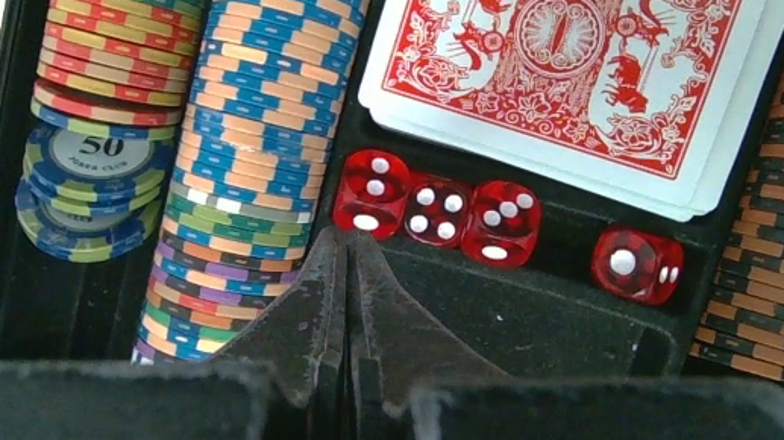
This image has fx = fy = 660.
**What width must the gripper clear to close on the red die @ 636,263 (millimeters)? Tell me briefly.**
About 22 mm.

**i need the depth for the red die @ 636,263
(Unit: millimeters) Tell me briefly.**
About 164 mm from the camera.

